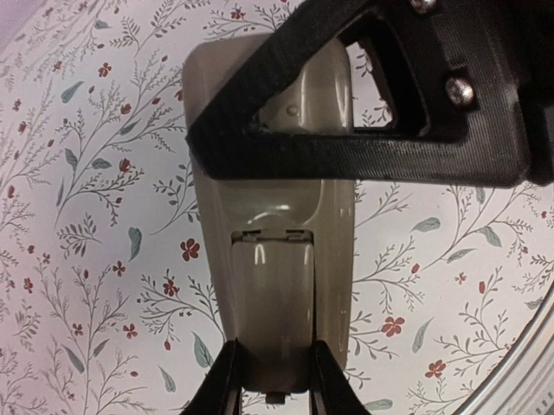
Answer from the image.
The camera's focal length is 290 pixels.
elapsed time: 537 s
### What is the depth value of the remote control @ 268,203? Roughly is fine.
0.08 meters.

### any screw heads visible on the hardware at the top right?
Yes, there are shiny metal screw heads on it.

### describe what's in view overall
A long grey-brown plastic item with rounded ends lies on a pale surface printed with flowers and leaves. A smaller panel of the same colour sits at its lower part, between two dark gripper tips. A black angled gripper part crosses over the upper end.

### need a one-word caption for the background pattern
Floral

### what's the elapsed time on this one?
537 s

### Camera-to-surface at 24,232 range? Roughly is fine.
0.23 meters.

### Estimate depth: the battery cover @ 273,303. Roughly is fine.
0.08 meters.

